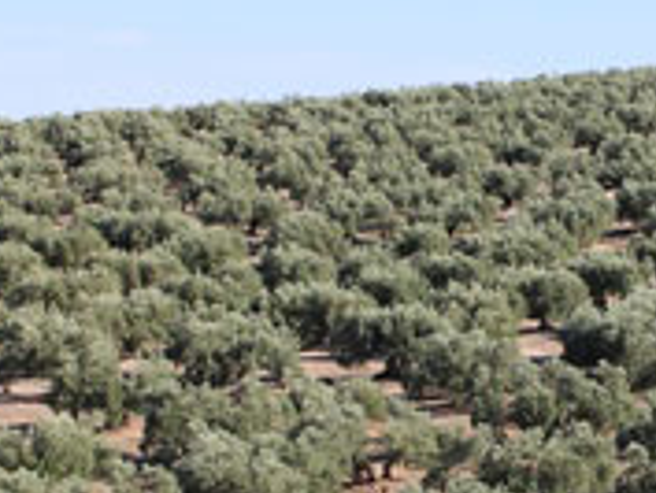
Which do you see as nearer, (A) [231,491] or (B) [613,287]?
(A) [231,491]

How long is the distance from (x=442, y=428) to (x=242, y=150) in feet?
136

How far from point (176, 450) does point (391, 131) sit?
4592 cm

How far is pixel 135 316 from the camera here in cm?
4256

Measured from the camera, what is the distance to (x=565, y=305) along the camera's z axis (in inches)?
1780

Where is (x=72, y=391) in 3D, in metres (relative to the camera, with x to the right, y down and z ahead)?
(-5.08, 2.95, 35.50)

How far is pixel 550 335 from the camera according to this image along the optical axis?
4417 centimetres

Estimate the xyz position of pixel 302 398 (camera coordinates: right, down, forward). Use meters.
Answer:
(-0.47, 2.99, 33.47)

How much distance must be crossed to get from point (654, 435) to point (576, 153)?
4018 cm

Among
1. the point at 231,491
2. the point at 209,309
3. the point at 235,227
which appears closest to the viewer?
the point at 231,491

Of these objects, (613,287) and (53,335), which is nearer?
(53,335)

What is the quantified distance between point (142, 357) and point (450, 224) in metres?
17.4

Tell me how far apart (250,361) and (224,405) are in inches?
223

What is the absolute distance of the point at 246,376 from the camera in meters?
37.1

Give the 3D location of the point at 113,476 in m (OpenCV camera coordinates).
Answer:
(-3.40, 3.72, 28.09)

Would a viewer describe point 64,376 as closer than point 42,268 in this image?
Yes

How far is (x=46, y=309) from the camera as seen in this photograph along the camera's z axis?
45.2 metres

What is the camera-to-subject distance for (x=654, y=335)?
124 ft

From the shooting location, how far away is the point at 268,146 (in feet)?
239

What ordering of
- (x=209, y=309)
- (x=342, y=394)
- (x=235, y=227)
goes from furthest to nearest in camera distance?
1. (x=235, y=227)
2. (x=209, y=309)
3. (x=342, y=394)

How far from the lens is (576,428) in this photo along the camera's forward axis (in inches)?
1172

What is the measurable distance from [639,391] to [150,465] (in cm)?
1215

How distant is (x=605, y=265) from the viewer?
158 ft
